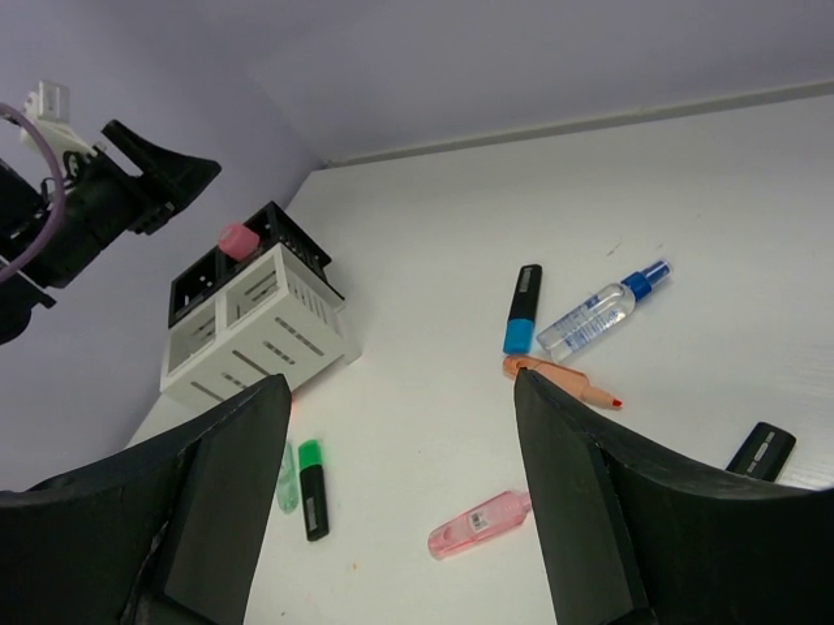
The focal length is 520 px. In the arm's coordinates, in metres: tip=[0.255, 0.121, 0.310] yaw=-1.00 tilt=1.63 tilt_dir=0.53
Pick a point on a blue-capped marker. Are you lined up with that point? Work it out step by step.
Blue-capped marker: at (528, 285)
Where the gripper would land if it went straight down: (641, 614)
Offset right in the picture ≈ -0.018 m
Offset up in the picture ≈ 0.293 m
Picture right, in the arm's axes = (cos(yaw), sin(yaw)) = (cos(-1.00), sin(-1.00)) = (0.540, -0.841)
Picture up, in the arm's axes = (-sin(yaw), cos(yaw)) = (0.841, 0.540)
Move = offset right · picture right + offset up · picture up = -0.018 · (0.540, -0.841) + 0.293 · (0.841, 0.540) = (0.237, 0.173) m
Goal = tip + move = (0.255, 0.121) + (0.237, 0.173) = (0.492, 0.294) m
Length of the move = √(0.237² + 0.173²) = 0.293 m
Lined up (within 0.02 m)? 0.293 ≥ 0.02, so no
